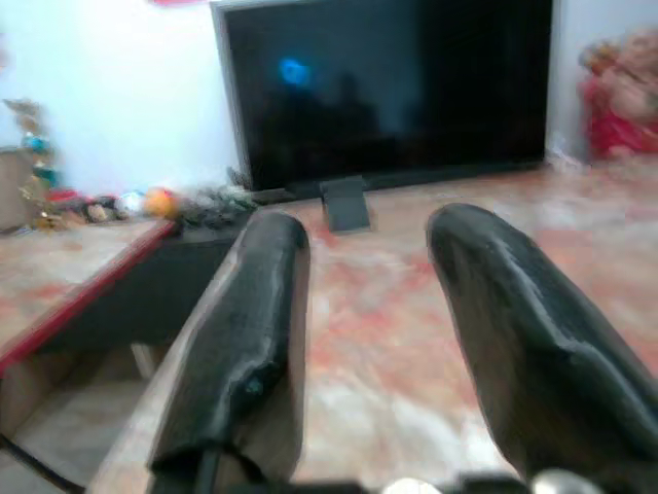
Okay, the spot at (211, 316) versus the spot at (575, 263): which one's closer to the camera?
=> The spot at (211, 316)
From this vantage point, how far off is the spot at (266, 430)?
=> 6.8 cm
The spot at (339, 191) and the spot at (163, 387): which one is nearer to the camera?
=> The spot at (163, 387)
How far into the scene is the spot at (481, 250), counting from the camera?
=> 7.7 cm
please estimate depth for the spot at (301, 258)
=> 8.5 cm
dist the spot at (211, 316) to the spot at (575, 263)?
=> 47.8 cm
